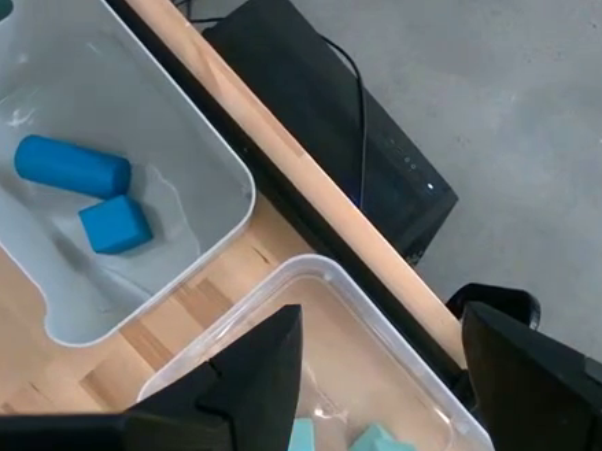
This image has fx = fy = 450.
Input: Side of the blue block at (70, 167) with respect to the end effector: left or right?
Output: left
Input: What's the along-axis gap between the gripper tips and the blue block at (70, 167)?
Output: 19.1 centimetres
